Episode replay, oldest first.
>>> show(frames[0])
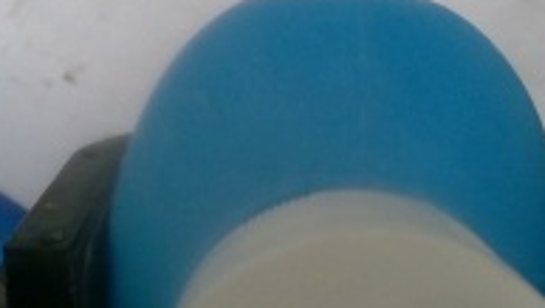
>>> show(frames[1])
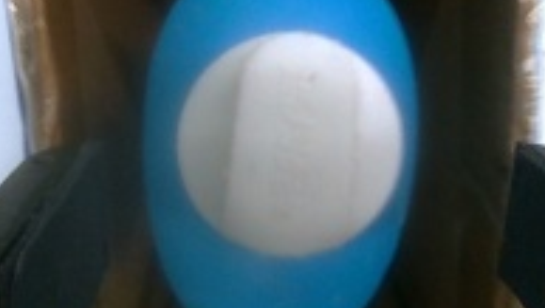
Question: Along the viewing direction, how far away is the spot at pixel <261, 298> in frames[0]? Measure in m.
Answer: 0.054 m

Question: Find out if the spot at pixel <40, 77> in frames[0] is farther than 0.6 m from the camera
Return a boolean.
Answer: False

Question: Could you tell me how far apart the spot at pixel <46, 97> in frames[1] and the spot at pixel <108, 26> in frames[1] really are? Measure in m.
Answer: 0.057 m

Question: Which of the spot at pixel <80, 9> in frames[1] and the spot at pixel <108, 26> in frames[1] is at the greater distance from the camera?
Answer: The spot at pixel <108, 26> in frames[1]

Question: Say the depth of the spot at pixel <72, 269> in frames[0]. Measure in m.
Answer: 0.072 m

